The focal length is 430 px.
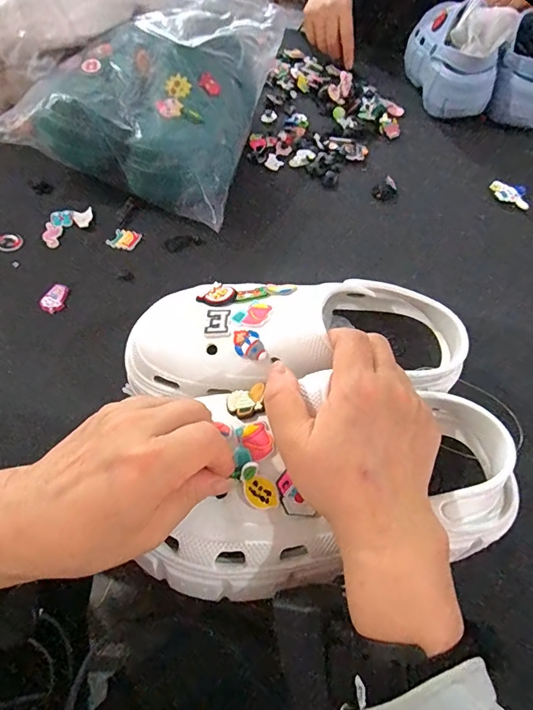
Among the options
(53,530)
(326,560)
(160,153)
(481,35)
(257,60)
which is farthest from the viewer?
(481,35)

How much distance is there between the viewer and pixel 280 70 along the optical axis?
725 millimetres

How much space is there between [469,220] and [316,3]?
450 millimetres

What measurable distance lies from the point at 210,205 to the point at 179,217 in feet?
0.140

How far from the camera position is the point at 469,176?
62.0 centimetres

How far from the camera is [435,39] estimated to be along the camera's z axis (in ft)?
2.294

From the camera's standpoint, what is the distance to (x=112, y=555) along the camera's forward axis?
0.660 ft

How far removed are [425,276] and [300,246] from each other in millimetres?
150

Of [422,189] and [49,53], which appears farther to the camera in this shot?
[422,189]

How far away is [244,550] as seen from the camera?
250 millimetres

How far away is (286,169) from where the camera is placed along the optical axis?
0.592 metres

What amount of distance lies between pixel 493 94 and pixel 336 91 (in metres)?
0.240

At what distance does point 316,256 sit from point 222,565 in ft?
1.173

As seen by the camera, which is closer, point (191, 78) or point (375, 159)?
point (191, 78)

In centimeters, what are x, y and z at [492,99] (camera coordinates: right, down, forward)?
(35.1, -39.7, 68.4)

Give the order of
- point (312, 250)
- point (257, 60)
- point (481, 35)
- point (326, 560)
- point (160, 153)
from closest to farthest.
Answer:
1. point (326, 560)
2. point (160, 153)
3. point (312, 250)
4. point (257, 60)
5. point (481, 35)

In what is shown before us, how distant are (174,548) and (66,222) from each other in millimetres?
400

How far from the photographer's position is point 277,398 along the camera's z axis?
24.2 cm

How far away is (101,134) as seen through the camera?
46.3 cm

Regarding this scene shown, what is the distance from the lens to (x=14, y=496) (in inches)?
7.96

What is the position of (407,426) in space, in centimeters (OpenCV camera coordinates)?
(7.8, 4.0, 24.0)

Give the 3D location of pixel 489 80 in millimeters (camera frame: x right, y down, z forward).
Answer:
(331, -408, 656)
